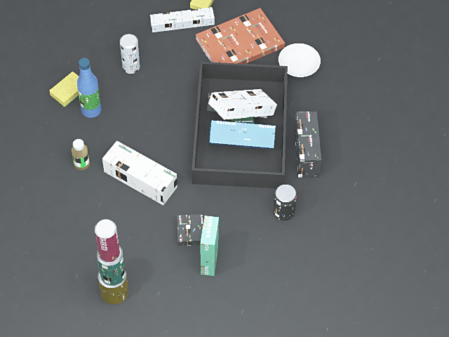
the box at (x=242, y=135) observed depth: 3.2 m
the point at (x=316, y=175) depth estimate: 3.2 m
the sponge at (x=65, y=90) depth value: 3.3 m
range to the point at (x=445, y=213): 3.2 m
